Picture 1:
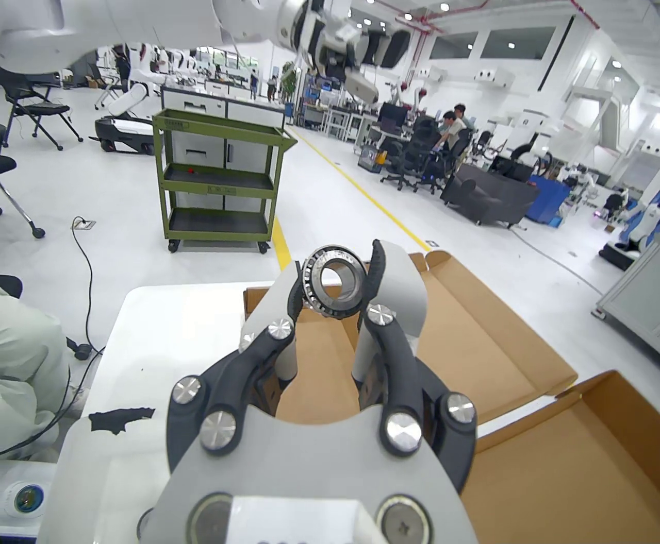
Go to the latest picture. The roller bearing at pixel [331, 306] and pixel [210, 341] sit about 409 mm from each other.
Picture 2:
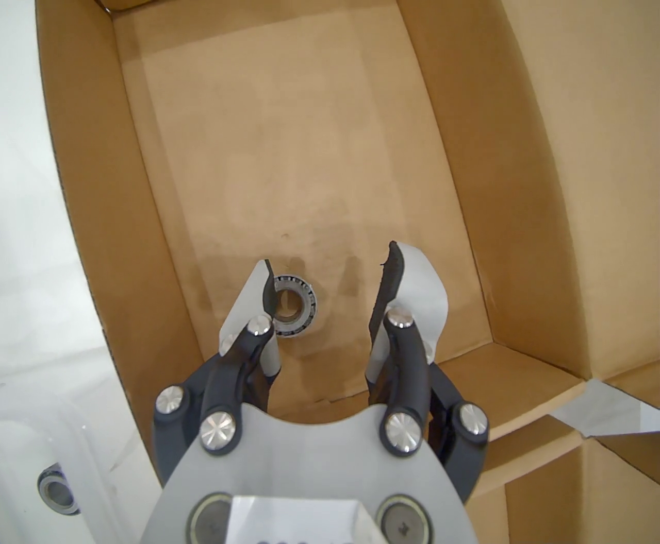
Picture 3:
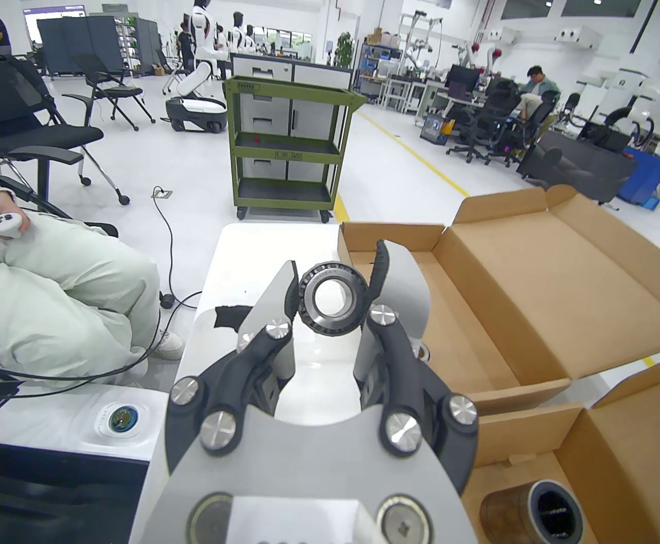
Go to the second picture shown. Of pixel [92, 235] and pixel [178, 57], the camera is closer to pixel [92, 235].
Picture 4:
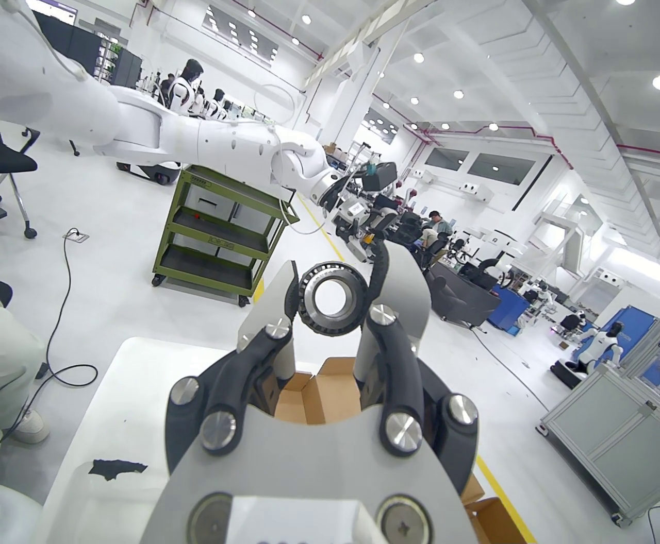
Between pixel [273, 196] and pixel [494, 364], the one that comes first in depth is pixel [273, 196].
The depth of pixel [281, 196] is 1708 mm.
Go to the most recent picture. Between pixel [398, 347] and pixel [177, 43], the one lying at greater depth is pixel [177, 43].
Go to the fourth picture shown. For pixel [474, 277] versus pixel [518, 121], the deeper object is pixel [518, 121].
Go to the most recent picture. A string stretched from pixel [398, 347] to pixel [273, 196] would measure 1738 mm.
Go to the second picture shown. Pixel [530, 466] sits 107 mm from the camera.
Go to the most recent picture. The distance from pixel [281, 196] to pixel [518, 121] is 6389 mm.
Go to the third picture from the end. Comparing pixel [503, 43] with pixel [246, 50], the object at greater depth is pixel [246, 50].
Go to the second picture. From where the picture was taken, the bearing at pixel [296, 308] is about 158 mm away.
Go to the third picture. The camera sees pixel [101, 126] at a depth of 2708 mm.
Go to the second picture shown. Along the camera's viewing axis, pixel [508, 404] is 117 mm out.
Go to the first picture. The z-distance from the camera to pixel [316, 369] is 433 mm.
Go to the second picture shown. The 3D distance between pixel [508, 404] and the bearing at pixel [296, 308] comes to 125 mm.
